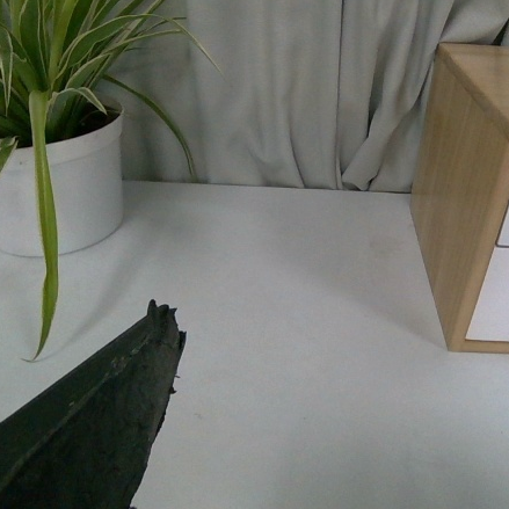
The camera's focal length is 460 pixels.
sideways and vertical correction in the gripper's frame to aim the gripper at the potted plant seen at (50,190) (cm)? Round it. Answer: left: 22 centimeters, down: 8 centimeters
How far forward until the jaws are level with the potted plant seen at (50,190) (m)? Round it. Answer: 0.25 meters
